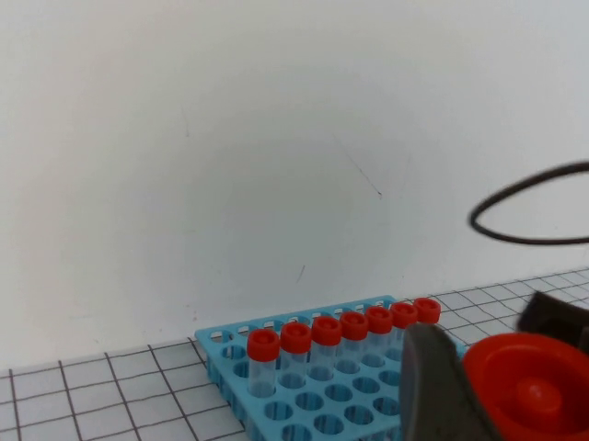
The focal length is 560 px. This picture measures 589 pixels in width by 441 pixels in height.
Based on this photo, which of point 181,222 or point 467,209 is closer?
point 181,222

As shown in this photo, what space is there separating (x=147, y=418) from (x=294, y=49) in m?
0.44

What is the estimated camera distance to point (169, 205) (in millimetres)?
653

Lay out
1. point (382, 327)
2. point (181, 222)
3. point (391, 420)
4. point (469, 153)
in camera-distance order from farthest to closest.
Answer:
1. point (469, 153)
2. point (181, 222)
3. point (382, 327)
4. point (391, 420)

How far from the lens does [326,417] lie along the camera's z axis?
1.755ft

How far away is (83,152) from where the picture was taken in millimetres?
590

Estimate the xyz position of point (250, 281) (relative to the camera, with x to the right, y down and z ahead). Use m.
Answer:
(-0.061, 0.073, 0.744)

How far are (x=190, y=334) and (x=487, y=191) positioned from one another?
0.49 m

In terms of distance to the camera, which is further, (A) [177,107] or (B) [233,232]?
(B) [233,232]

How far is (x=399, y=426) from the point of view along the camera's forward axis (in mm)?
525

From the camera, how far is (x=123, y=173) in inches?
24.24

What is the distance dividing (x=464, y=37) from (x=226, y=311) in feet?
1.58

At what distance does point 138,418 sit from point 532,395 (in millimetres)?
551

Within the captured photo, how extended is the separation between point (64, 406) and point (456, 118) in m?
0.61

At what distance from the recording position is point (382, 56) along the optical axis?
0.70 meters

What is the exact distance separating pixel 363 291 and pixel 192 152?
0.35 meters

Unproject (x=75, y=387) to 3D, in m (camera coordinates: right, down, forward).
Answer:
(-0.247, 0.180, 0.631)

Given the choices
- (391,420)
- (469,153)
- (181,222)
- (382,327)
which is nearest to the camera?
(391,420)

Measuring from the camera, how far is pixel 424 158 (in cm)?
79.1

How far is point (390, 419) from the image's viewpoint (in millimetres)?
530

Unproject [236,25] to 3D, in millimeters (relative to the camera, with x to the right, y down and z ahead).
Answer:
(-64, -219, 609)

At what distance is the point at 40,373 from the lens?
0.65m

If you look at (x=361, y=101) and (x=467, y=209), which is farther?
(x=467, y=209)
